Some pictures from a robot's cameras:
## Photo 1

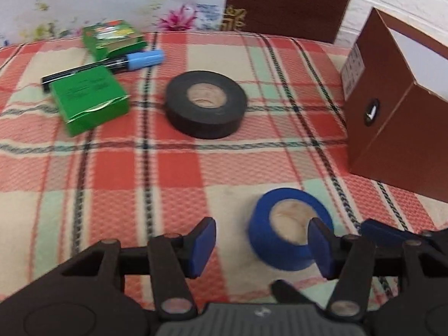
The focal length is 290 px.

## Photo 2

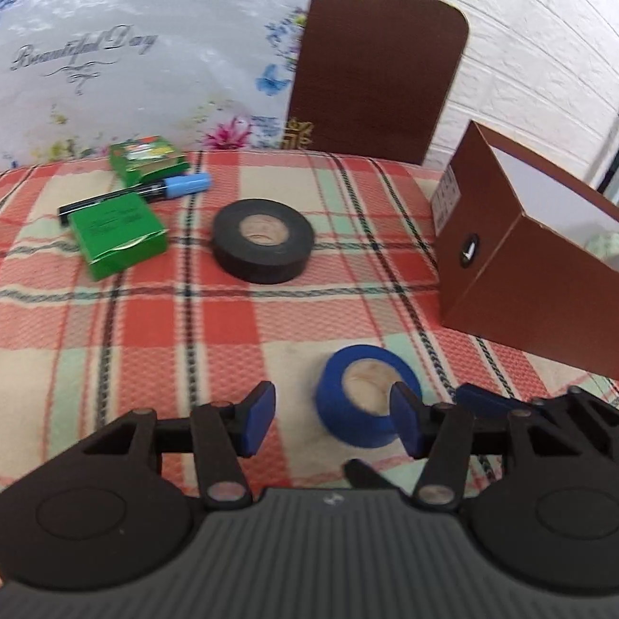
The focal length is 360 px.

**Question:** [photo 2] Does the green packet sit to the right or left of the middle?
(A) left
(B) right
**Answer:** (A)

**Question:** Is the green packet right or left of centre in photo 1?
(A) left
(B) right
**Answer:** (A)

